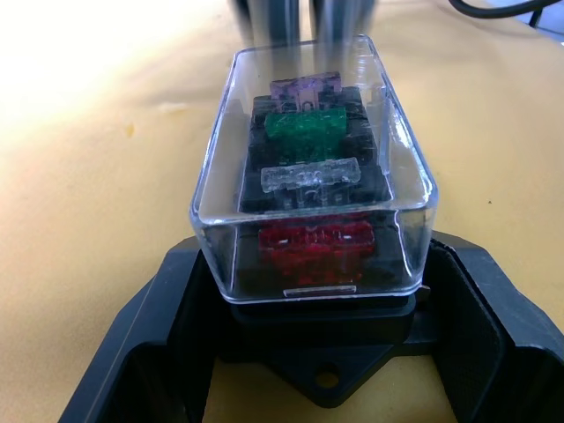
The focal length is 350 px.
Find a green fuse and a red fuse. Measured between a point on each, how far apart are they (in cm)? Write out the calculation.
Green fuse: at (308, 137), depth ≈ 8.3 cm
Red fuse: at (322, 255), depth ≈ 6.4 cm
Gap across the image ≈ 2.6 cm
Depth gap = 8.3 − 6.4 = 1.9 cm
Total distance = √(gap across the image² + depth gap²) = √(2.6² + 1.9²) = 3.2 cm
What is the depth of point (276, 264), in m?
0.065
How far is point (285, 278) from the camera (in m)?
0.067
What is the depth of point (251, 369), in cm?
8.0
